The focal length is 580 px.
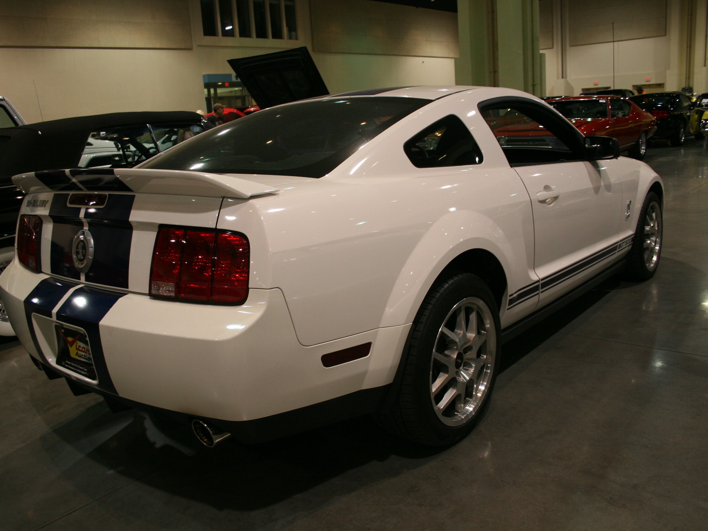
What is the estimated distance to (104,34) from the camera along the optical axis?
14991mm

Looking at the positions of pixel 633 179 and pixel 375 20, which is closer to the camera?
pixel 633 179

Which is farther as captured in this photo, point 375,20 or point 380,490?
point 375,20

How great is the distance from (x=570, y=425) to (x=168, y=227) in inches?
65.5

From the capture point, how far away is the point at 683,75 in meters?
27.5

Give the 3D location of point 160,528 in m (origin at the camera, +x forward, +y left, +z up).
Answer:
(1.80, 0.61, -0.82)

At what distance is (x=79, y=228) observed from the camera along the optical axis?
6.20ft

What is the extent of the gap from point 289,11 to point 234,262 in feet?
65.9

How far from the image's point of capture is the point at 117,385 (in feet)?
5.64

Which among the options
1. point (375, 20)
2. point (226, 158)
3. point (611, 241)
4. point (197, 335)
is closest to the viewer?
point (197, 335)

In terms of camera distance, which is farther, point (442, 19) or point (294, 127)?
point (442, 19)

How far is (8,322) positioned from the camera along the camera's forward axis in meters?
3.71

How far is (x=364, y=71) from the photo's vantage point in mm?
22042

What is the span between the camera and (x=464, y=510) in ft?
5.88

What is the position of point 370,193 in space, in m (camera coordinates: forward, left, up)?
(1.83, -0.05, 0.23)

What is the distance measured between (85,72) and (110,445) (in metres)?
14.9

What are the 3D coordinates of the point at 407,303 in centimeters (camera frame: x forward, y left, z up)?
(184, -17, -12)

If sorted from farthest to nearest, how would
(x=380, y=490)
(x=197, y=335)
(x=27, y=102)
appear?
1. (x=27, y=102)
2. (x=380, y=490)
3. (x=197, y=335)

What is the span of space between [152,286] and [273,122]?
3.64 ft

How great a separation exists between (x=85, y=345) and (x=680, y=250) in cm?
477

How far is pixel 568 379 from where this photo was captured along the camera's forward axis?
104 inches

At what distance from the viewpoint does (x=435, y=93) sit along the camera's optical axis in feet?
7.96

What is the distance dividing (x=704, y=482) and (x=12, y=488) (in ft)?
7.76
